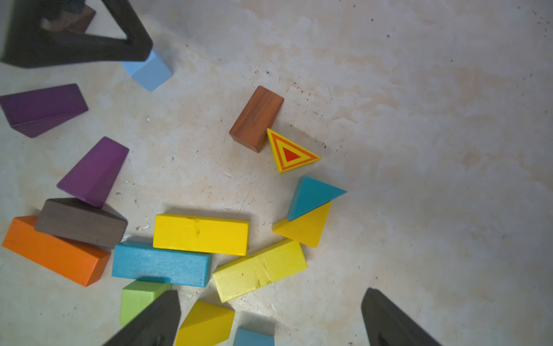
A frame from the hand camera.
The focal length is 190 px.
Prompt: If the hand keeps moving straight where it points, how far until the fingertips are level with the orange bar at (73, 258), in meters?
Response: 0.070 meters

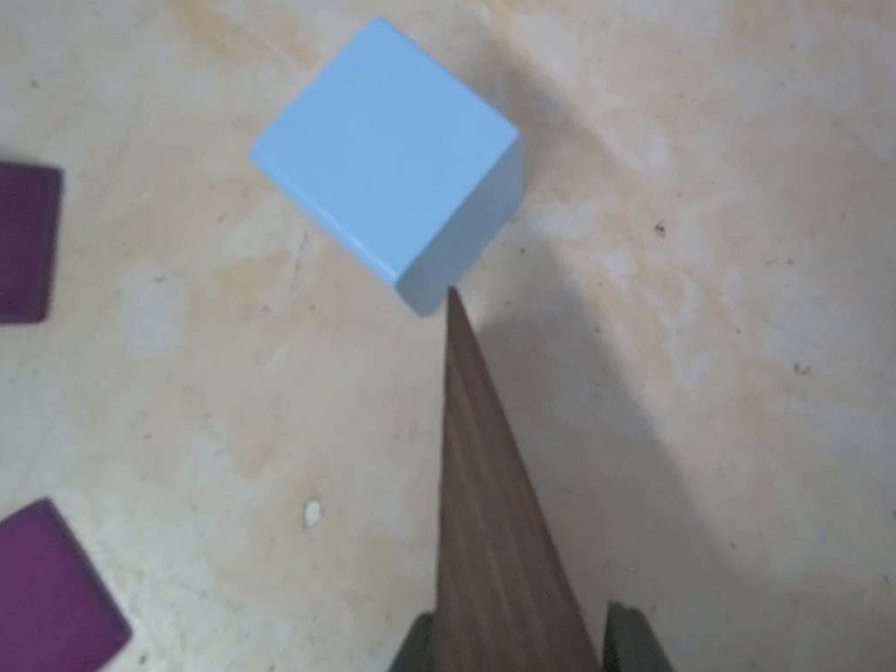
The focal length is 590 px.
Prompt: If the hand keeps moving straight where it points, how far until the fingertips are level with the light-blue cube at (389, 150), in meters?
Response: 0.027 meters

